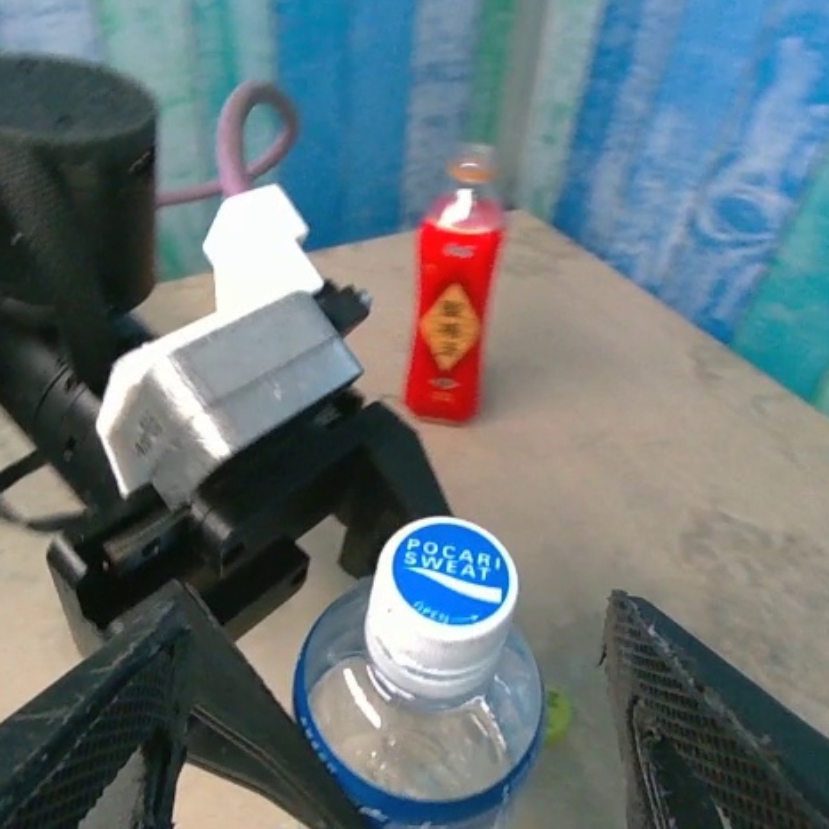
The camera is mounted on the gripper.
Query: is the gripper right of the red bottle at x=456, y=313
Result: no
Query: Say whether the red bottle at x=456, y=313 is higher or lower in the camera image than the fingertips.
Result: In the camera image, the red bottle at x=456, y=313 appears higher than the fingertips.
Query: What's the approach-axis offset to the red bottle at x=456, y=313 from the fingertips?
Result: Looks like 39.7 centimetres.
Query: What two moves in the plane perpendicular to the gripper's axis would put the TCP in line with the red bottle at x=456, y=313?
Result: The gripper should go 4.1 centimetres right and 10.4 centimetres down.
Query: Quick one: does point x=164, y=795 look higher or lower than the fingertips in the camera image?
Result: Point x=164, y=795 is lower in the camera image.
